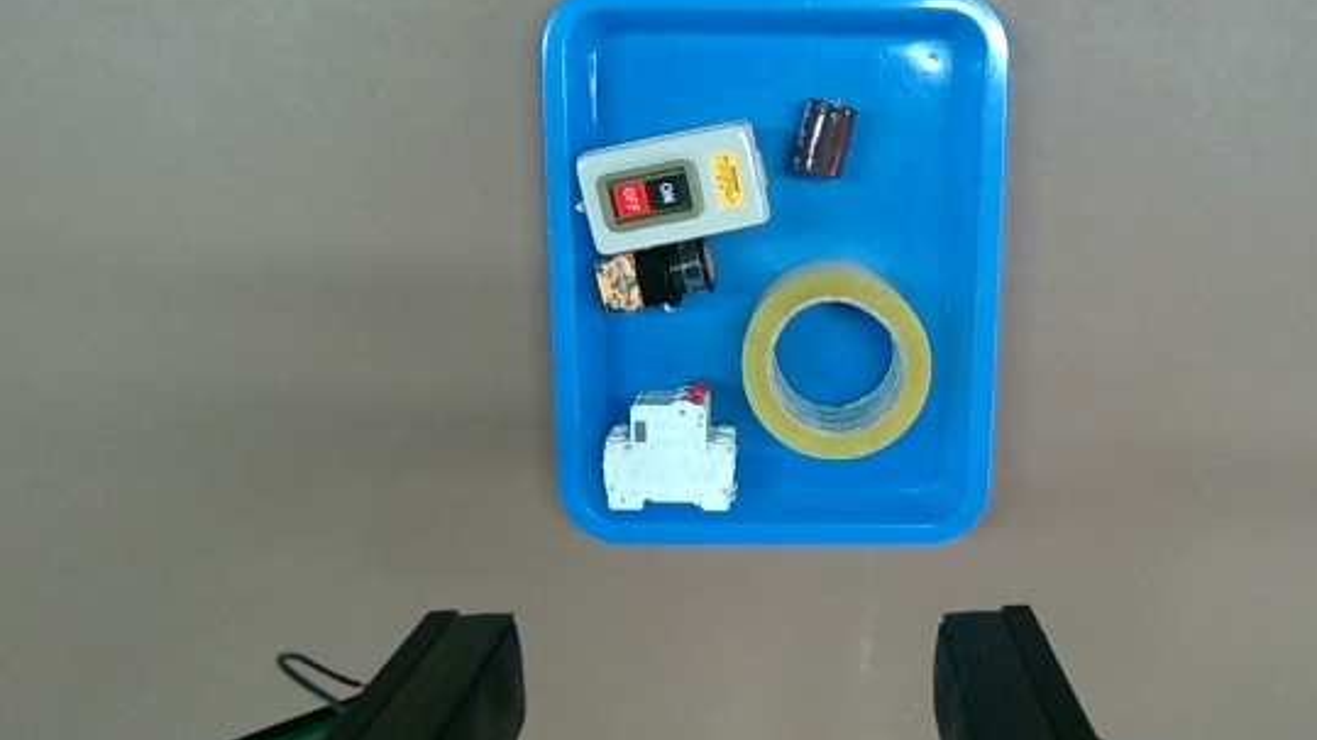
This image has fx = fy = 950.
If a list named the tape as the compact one and the blue tray @ <643, 59> as the bulky one, would the list contain an error?
[a] no
[b] yes
[a] no
Which side of the tape would you tap to send it away from the middle of the picture, left or right?
[a] left
[b] right
[a] left
If the tape were set centered on the blue tray @ <643, 59>, would some of the blue tray @ <643, 59> still show around it when seen from above?
[a] no
[b] yes
[b] yes
If the gripper is at the image centre, which way, right or left, must it move in the image to get away from the tape?
[a] left
[b] right
[a] left
If the photo is trimmed a little at a time from the top, which of the tape or the brown capacitor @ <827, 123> gets cut off first?
[a] the tape
[b] the brown capacitor
[b] the brown capacitor
If you rotated this photo by 180 degrees, would the tape be the lower of the two, compared with the brown capacitor?
[a] yes
[b] no
[b] no
